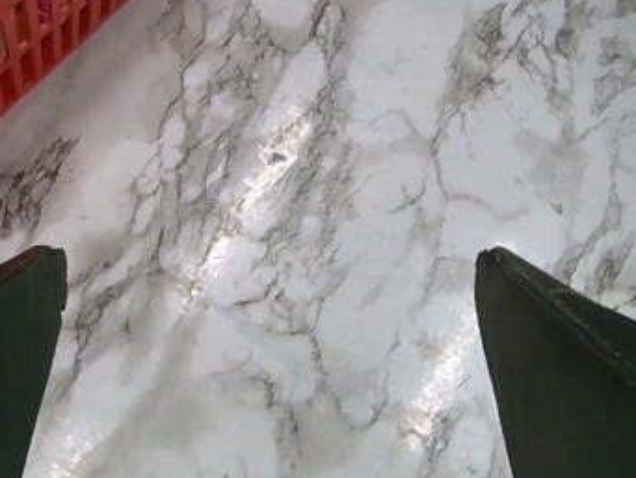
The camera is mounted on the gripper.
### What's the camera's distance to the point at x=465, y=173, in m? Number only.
0.47

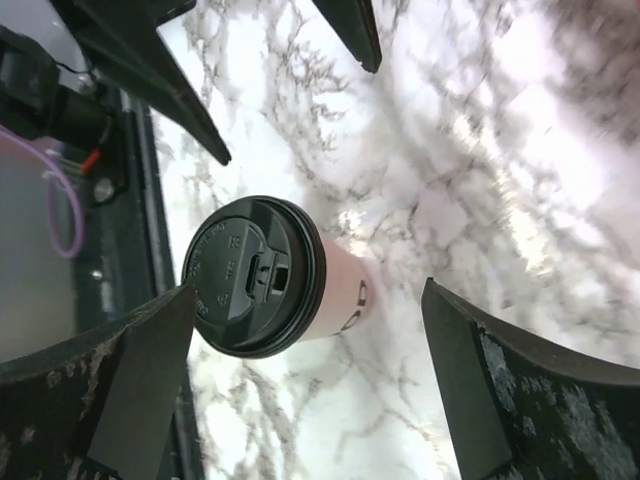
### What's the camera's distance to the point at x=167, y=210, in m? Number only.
0.43

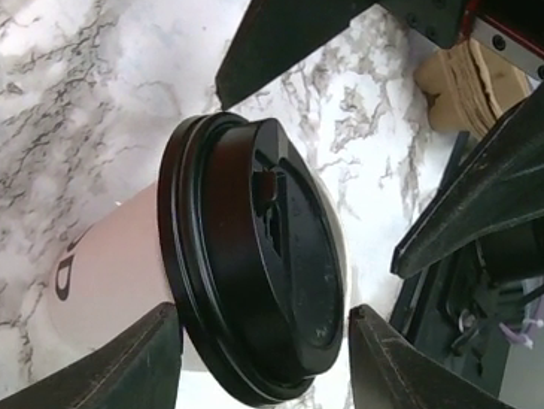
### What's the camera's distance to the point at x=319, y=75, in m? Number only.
0.44

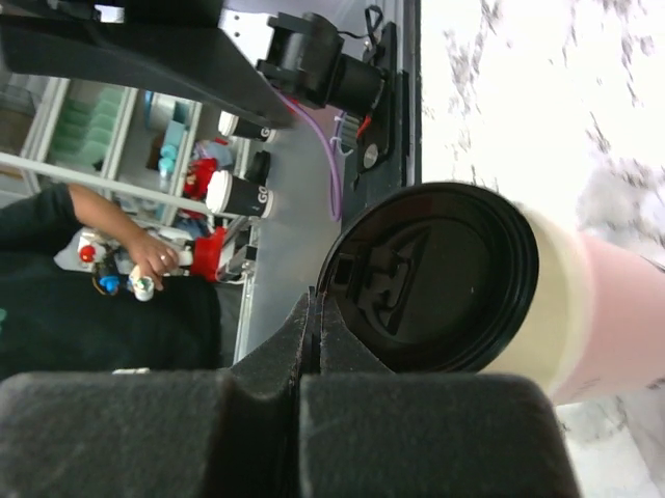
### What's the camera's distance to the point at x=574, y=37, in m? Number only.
0.28

